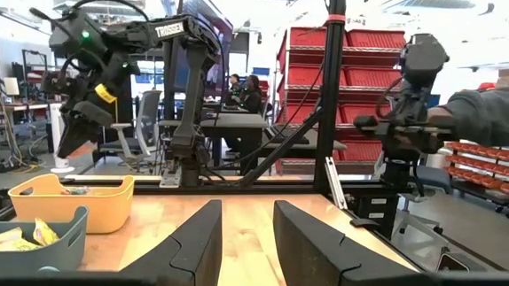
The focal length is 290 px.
How should I move — left/right, up/down — so the gripper aims at the yellow packet at column 44, row 235?
A: 274 mm to the right, 187 mm down B: 274 mm to the left, 187 mm down C: 274 mm to the right, 187 mm up D: 274 mm to the left, 187 mm up
B
Measured only along the gripper's pointing direction, how far away from the fingertips is the yellow packet at column 44, row 235?
A: 251 mm B: 119 mm C: 56 mm D: 27 mm
A
